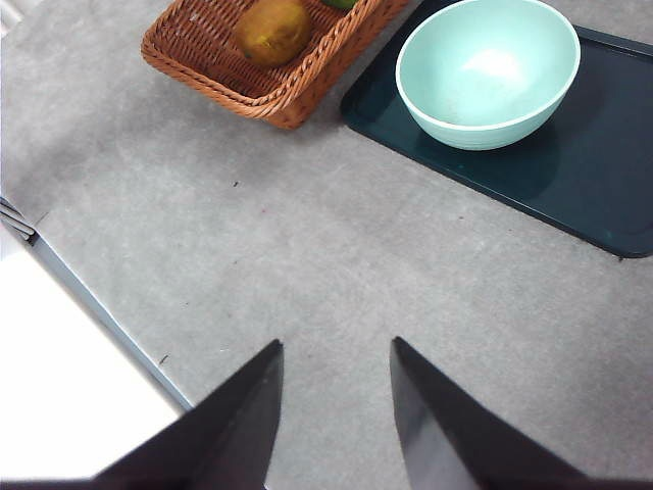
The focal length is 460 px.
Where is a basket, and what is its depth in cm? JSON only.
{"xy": [297, 88], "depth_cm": 35.2}
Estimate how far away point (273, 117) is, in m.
0.39
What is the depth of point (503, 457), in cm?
7.0
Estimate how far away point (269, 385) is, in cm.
10.2
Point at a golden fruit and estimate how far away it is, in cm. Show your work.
Position in the image: (272, 29)
Edge pixels: (233, 34), (310, 34)
Size in the image = 310 − 233 = 77 px
Real size ≈ 7.0 cm
Distance from the camera = focal length × real size ÷ size in the image = 460 × 7.0 ÷ 77 = 41.8 cm
